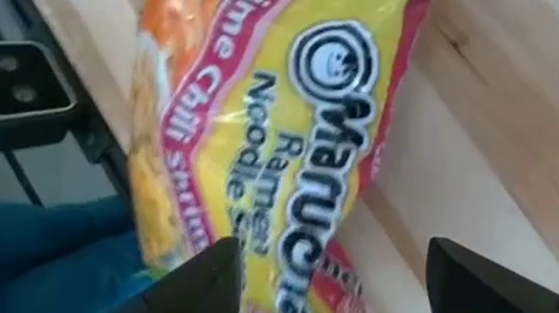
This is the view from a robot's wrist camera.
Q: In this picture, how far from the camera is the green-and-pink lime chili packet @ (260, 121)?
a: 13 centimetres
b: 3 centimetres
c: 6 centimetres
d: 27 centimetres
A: a
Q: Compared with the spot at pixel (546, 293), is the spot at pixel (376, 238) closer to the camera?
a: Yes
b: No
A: b
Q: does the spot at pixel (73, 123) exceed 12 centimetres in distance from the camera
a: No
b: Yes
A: b
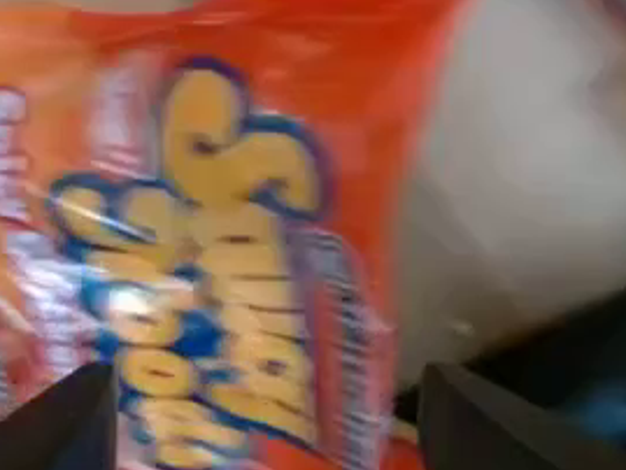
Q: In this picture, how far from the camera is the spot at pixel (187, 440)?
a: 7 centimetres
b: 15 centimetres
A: b
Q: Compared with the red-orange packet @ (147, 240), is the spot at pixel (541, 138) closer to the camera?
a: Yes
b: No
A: b
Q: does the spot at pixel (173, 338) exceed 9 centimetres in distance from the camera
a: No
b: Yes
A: b
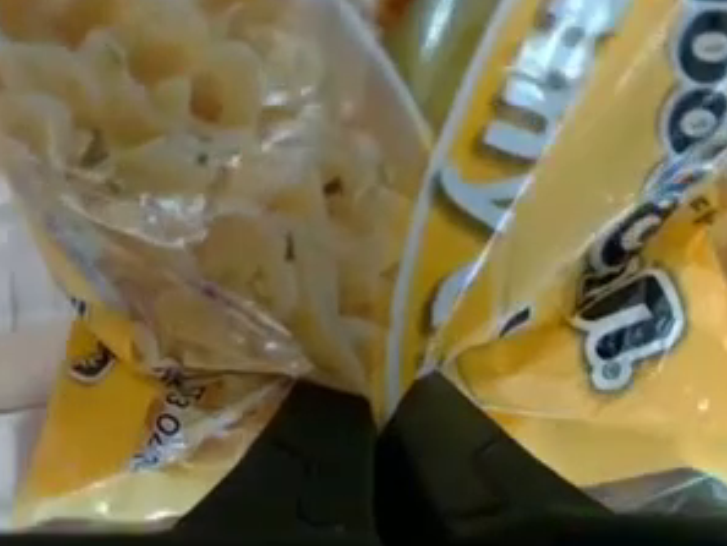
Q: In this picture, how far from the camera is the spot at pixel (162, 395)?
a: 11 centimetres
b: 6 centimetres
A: a
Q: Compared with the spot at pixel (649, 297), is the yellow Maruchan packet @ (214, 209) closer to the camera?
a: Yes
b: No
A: a
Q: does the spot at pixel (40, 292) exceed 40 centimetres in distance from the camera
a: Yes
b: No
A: b
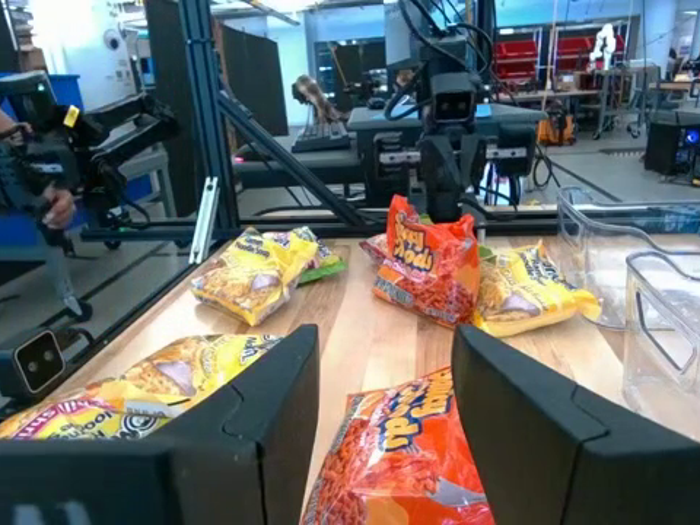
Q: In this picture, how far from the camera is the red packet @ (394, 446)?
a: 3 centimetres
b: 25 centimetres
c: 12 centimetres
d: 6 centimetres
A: b
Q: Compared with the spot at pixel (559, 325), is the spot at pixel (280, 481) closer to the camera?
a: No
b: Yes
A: b
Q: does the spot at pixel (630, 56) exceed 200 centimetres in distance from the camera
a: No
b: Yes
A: b
